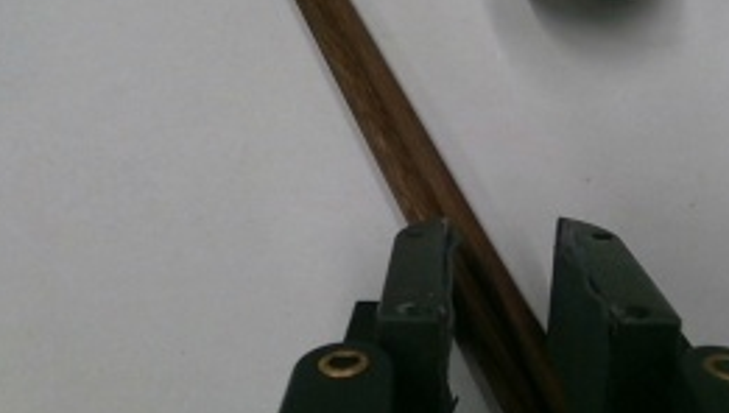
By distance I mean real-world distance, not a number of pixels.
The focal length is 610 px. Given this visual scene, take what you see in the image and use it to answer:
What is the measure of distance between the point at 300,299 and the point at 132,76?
6.4 centimetres

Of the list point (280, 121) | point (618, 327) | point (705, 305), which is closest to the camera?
point (618, 327)

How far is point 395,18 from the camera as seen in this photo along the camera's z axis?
13.6 cm

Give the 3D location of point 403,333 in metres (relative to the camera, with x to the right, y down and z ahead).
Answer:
(0.005, 0.014, 0.069)

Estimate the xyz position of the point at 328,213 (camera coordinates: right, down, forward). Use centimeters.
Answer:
(-0.7, 0.1, 12.0)

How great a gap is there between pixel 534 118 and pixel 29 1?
0.12m

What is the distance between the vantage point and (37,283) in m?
0.12

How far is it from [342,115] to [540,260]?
0.170 feet

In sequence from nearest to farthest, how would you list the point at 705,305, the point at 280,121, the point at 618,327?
the point at 618,327
the point at 705,305
the point at 280,121

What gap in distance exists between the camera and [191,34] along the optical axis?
0.14 m

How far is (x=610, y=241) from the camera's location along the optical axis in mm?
82

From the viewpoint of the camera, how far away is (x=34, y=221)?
12.7 cm

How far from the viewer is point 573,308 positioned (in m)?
0.08

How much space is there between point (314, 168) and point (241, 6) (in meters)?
0.04

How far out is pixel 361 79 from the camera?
0.428 ft

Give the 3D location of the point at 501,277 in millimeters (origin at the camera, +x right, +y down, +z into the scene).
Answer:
(22, 11, 94)

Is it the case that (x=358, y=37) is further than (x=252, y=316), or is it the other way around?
(x=358, y=37)

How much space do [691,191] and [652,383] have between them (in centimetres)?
6.2

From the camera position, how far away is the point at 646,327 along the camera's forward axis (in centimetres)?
6.4

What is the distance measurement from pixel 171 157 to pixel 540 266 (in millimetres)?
77

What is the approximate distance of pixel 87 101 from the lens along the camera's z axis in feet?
0.45

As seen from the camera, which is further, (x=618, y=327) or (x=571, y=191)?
(x=571, y=191)

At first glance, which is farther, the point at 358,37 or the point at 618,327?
the point at 358,37
